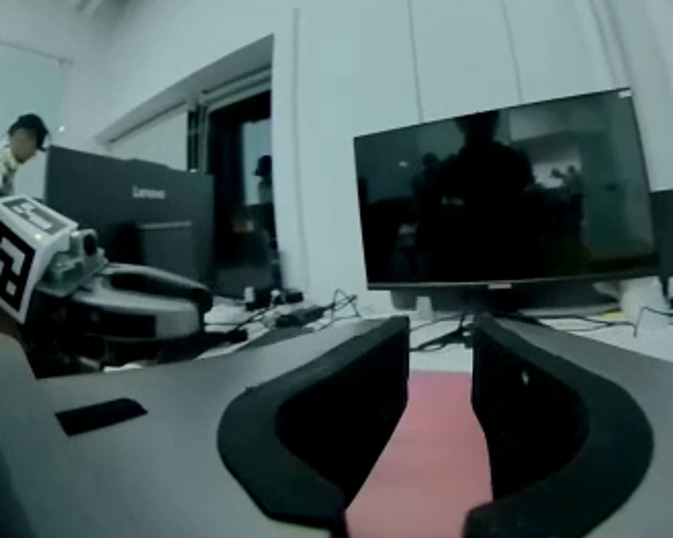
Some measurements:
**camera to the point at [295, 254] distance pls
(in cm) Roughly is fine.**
About 113 cm from the camera.

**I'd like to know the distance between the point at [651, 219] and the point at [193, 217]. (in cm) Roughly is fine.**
About 111 cm apart.

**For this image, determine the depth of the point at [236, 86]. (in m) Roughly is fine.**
Close to 1.46 m.

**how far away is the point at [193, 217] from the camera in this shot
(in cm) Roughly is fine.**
I'd say 91 cm.

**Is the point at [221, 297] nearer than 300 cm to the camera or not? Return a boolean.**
True

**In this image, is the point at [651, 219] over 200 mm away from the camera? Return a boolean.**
True

